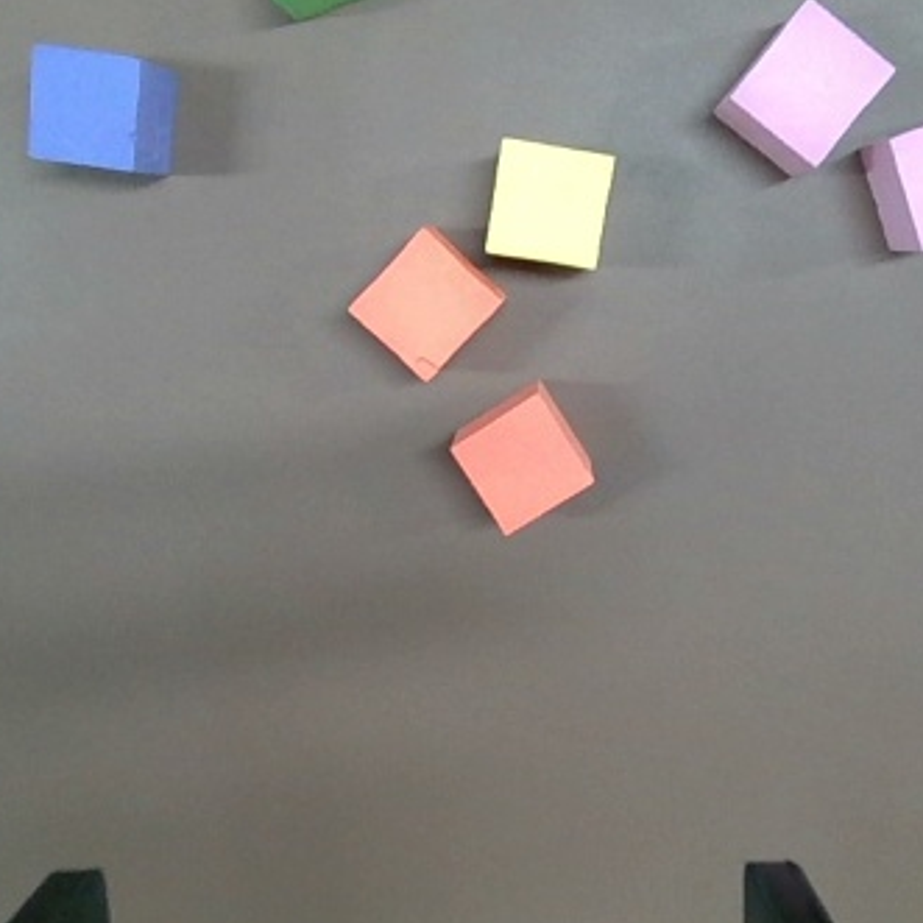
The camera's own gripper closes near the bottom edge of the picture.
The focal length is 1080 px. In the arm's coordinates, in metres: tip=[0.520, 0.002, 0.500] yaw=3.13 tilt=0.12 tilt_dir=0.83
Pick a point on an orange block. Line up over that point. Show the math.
Orange block: at (522, 455)
Where the gripper would land: (536, 433)
Offset right in the picture: about -0.007 m
Offset up in the picture: about -0.012 m
Picture right, in the arm's axes = (cos(yaw), sin(yaw)) = (cos(3.13), sin(3.13)) = (-1.000, 0.012)
Picture up, in the arm's axes = (-sin(yaw), cos(yaw)) = (-0.012, -1.000)
Move = offset right * picture right + offset up * picture up = -0.007 * (-1.000, 0.012) + (-0.012) * (-0.012, -1.000) = (0.007, 0.012) m
Goal = tip + move = (0.520, 0.002) + (0.007, 0.012) = (0.527, 0.014) m
Length of the move = sqrt(0.007^2 + 0.012^2) = 0.014 m
Lined up before the move (within 0.02 m)? 0.014 < 0.02, so yes
